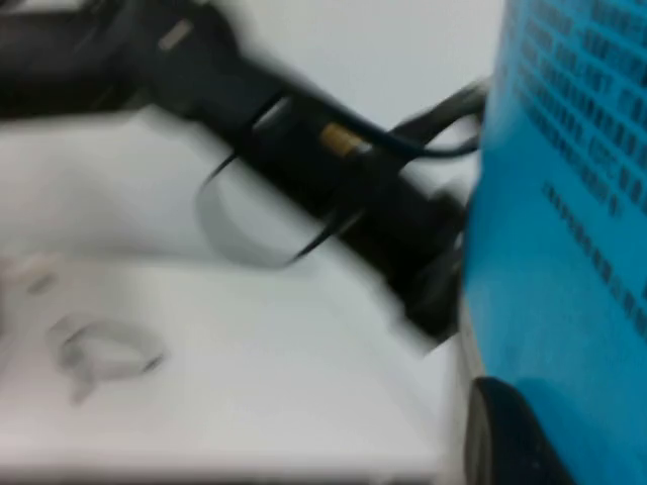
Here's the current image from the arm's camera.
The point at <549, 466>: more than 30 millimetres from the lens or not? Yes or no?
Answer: Yes.
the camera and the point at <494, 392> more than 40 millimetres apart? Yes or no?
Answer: Yes.
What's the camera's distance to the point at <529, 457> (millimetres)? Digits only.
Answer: 85
